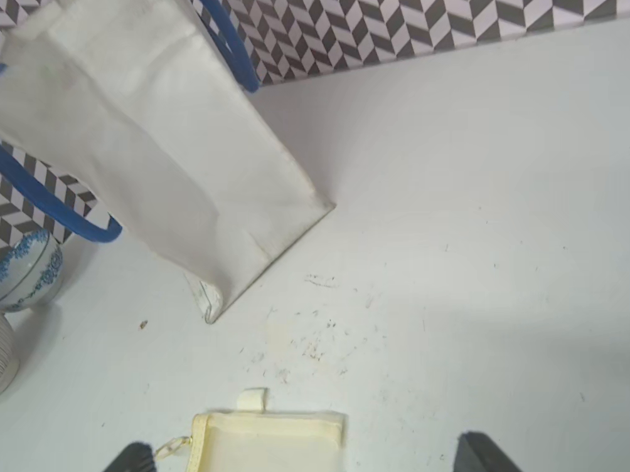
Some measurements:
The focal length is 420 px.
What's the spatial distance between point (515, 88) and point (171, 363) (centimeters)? 38.1 cm.
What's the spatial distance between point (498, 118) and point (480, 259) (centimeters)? 14.2 cm.
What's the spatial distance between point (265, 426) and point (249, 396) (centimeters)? 2.8 cm.
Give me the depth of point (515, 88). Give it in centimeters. 38.8 cm.
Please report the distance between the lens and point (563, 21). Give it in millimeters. 402 mm.
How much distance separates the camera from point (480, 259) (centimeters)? 29.6 cm.
